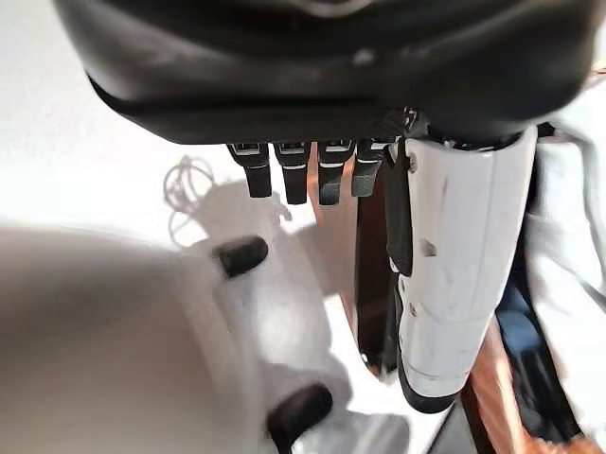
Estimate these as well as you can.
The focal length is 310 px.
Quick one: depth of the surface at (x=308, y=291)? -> Approximately 58.5 centimeters.
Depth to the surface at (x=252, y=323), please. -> Looks like 55.3 centimeters.
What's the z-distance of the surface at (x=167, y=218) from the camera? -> About 54.8 centimeters.
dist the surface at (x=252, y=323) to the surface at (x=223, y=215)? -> Estimated: 20.7 centimeters.
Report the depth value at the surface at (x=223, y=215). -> That's 57.2 centimeters.
